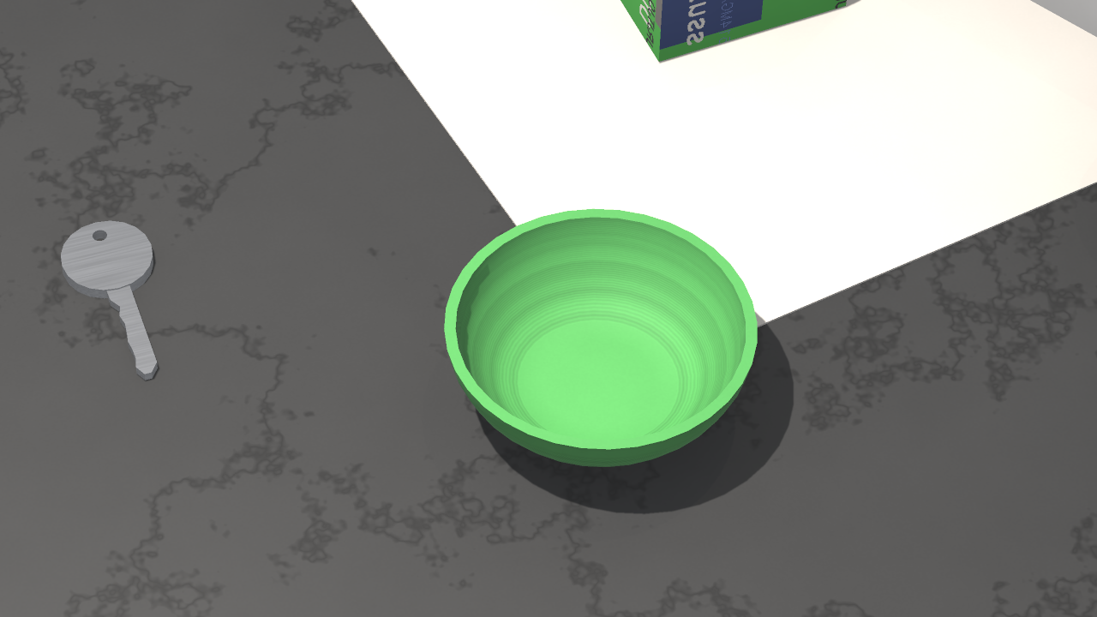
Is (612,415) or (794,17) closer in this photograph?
(612,415)

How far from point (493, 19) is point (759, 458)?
17.6 centimetres

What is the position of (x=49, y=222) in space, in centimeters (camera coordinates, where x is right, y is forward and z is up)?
(-13.9, 99.8, 2.4)

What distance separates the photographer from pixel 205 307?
0.980 meters

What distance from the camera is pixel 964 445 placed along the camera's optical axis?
3.130ft

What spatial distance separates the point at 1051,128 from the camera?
3.373 ft

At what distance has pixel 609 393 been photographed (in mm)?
957

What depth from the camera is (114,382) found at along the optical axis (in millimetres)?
962

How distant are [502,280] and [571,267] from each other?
0.021 meters

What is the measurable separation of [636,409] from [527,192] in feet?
0.281

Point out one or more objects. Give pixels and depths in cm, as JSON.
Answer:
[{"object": "bowl", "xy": [600, 336], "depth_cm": 97.0}]

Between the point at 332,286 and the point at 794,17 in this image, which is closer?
the point at 332,286

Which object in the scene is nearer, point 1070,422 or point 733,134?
point 1070,422

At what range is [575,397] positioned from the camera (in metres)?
0.956

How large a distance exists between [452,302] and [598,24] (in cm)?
13.9

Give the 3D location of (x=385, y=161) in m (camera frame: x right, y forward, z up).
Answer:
(-0.046, 1.016, 0.042)

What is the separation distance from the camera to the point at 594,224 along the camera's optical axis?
967 mm

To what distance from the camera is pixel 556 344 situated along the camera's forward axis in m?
0.967
